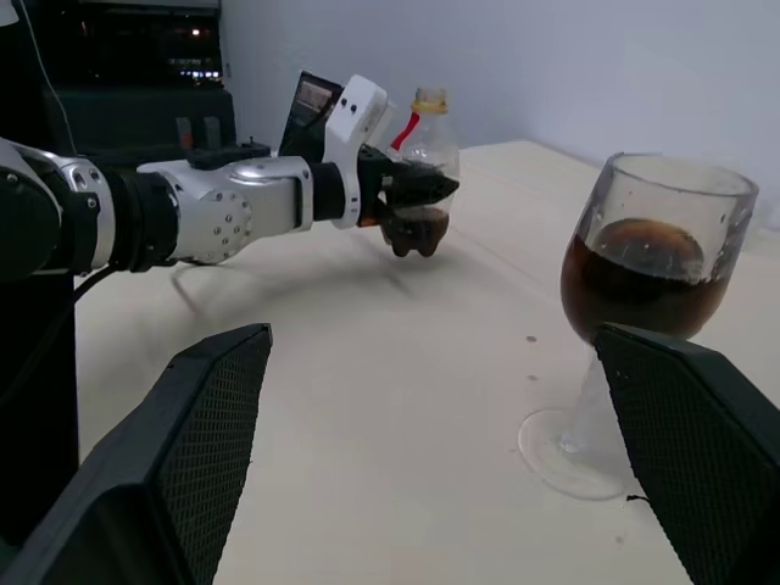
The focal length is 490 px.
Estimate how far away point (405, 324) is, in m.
0.405
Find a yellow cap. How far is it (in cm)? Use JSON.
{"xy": [429, 100], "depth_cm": 42.8}
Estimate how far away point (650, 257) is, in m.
0.193
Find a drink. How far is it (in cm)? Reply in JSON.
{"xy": [638, 279], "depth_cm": 19.6}
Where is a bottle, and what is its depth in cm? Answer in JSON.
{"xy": [412, 228], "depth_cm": 44.8}
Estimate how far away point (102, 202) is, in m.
0.288
